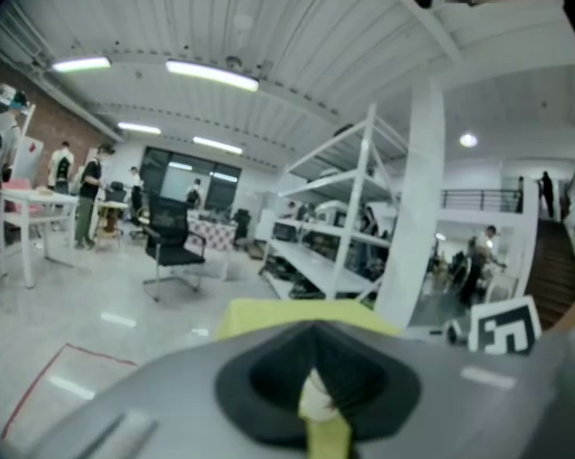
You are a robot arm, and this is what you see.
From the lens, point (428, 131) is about 96 cm away.
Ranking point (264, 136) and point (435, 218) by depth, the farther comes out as point (264, 136).
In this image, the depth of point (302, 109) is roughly 220 cm.
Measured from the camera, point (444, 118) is 99 cm away.
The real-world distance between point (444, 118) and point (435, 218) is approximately 97 cm.
